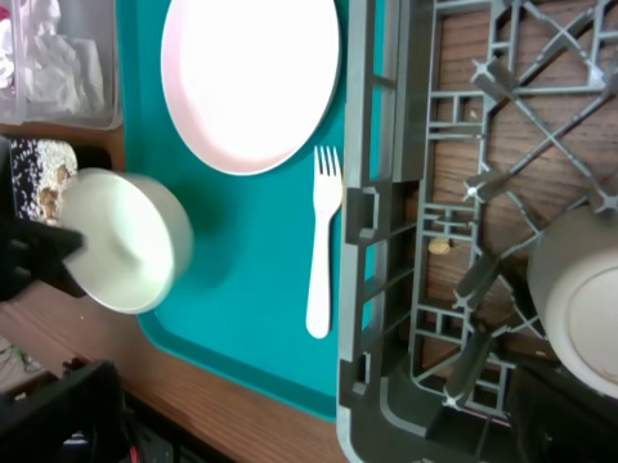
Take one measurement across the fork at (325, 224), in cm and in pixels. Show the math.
True size ≈ 15.7 cm
Endpoints: (320, 337), (329, 147)
Size in pixels = √((329 − 320)² + (337 − 147)²) = 190 px
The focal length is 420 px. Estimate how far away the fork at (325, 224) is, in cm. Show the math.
Depth = focal length × true size / size in pixels = 420 × 15.7 / 190 = 34.7 cm
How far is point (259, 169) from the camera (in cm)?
34.3
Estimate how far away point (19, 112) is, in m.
0.385
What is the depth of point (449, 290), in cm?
29.2
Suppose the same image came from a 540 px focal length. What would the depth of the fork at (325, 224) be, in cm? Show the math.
Depth = focal length × true size / size in pixels = 540 × 15.7 / 190 = 44.6 cm
